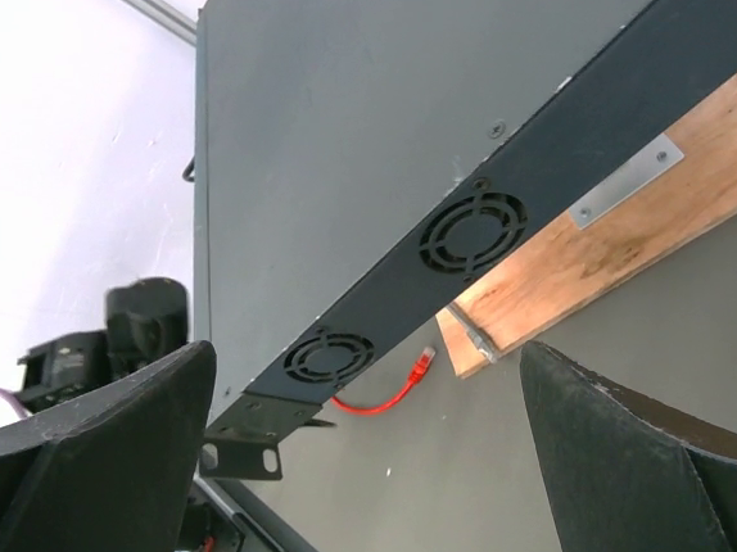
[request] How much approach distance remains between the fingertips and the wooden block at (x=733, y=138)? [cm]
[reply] 25.3 centimeters
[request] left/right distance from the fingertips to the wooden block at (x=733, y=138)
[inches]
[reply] 10.9 inches to the right
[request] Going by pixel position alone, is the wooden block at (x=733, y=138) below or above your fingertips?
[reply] above
